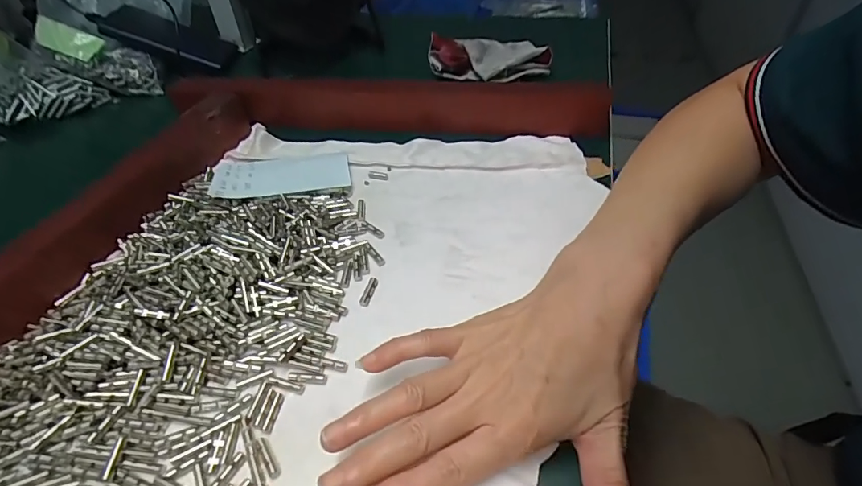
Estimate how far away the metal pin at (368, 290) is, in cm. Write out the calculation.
Endpoints: (375, 277), (362, 306)
True size ≈ 2.0 cm
Size in the image = √((375 - 362)² + (306 - 277)²) = 32 px
Focal length ≈ 460 px
Distance from the camera = focal length · true size / size in the image = 460 · 2.0 / 32 = 28.8 cm
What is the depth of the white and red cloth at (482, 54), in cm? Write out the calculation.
Endpoints: (427, 55), (550, 65)
True size ≈ 13.1 cm
Size in the image = √((550 - 427)² + (65 - 55)²) = 123 px
Distance from the camera = focal length · true size / size in the image = 460 · 13.1 / 123 = 49.0 cm
